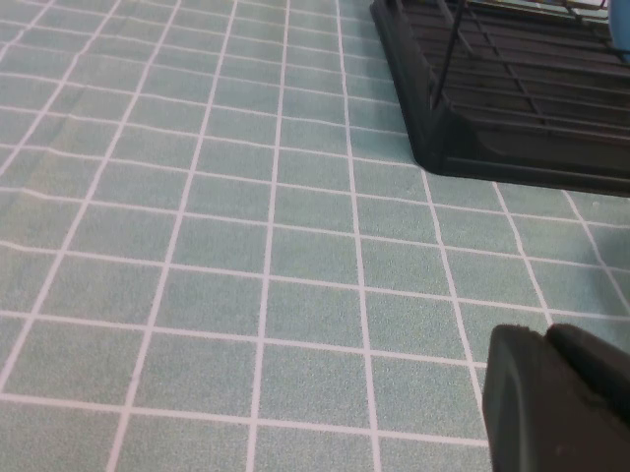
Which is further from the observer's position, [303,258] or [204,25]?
[204,25]

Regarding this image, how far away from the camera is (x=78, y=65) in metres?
0.53

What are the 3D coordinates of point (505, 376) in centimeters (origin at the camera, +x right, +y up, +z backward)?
(3.0, -2.2, -9.7)

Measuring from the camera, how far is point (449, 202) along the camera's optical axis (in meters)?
0.41

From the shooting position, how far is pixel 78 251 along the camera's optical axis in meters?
0.34

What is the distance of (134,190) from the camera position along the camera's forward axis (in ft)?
1.28

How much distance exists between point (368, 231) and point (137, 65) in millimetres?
289

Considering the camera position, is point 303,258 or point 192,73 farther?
point 192,73

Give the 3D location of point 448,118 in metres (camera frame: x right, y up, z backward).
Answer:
(0.094, 0.089, -0.432)

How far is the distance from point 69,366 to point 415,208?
0.770 ft

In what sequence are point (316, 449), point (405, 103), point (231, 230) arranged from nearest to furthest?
point (316, 449), point (231, 230), point (405, 103)

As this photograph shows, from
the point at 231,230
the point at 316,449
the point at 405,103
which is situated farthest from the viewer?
the point at 405,103

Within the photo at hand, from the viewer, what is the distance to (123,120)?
45.7 centimetres

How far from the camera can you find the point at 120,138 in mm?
437

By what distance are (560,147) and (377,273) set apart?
0.20 m

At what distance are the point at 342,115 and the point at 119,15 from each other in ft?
0.95

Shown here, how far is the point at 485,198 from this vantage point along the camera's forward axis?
42.4 centimetres

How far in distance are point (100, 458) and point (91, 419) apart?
0.064ft

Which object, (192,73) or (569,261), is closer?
(569,261)

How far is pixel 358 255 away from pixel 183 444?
6.10 inches

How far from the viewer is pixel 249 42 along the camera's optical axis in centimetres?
59.7

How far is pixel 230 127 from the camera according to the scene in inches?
18.29

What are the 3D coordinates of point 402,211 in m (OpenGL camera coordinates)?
(0.057, 0.020, -0.400)
